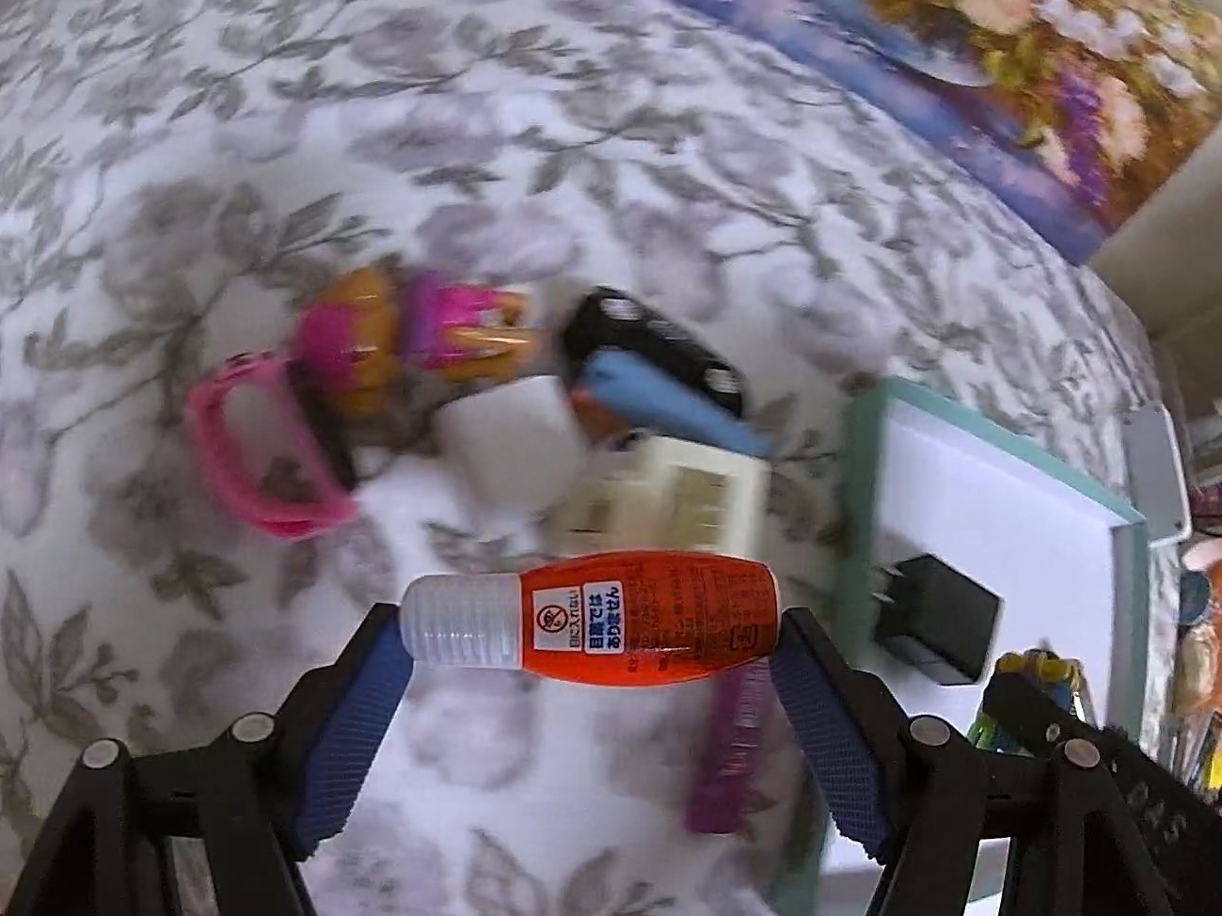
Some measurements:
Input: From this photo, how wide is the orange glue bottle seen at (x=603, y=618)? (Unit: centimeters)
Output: roughly 2.5 cm
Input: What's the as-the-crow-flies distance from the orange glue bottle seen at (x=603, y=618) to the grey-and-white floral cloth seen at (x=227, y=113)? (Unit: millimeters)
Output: 304 mm
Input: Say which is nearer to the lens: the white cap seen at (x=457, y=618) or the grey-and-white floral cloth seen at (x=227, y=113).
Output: The white cap, by the look of it.
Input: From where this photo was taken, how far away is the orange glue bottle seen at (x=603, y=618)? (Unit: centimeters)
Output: It's 10.5 cm away.
